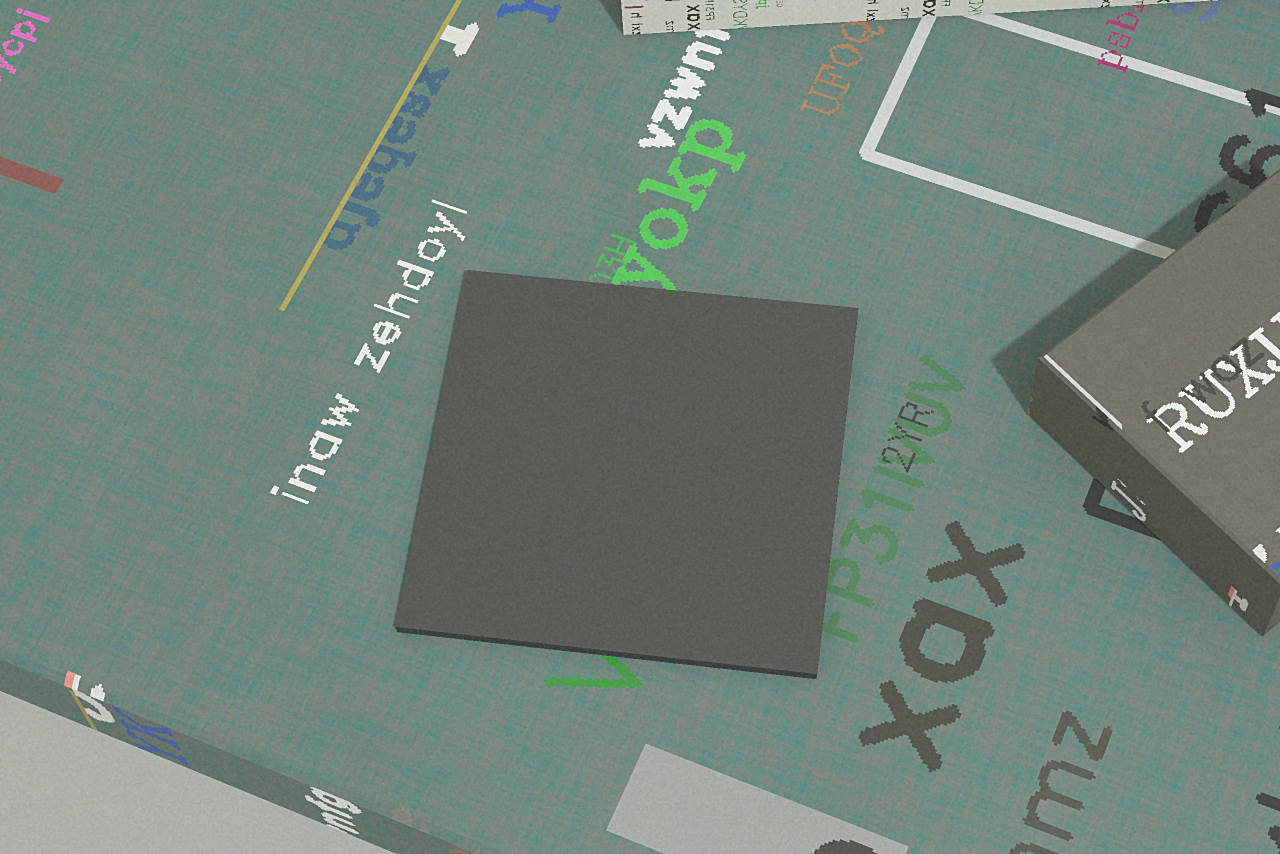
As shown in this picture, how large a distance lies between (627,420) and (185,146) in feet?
0.457

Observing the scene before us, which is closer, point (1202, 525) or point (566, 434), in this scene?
point (1202, 525)

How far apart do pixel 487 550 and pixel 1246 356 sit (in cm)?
17.7

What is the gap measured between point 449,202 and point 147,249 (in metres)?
0.075

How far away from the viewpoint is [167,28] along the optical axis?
66.0cm

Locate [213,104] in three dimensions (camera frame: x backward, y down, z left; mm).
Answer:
(-648, -82, 109)

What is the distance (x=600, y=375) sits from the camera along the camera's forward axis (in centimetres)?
60.2

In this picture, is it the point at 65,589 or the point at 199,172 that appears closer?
the point at 65,589

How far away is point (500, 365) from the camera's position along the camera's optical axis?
0.604 meters

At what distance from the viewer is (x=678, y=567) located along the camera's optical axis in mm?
577

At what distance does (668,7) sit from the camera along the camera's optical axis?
0.643 m

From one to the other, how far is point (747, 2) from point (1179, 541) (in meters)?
0.178

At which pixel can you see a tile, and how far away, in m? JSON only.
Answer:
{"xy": [634, 474], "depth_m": 0.589}

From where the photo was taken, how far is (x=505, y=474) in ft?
1.937

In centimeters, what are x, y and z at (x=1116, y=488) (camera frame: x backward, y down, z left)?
(-58.1, 1.4, -10.9)

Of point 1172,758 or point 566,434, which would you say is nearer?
point 1172,758

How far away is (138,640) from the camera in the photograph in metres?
0.577

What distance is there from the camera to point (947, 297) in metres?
0.612
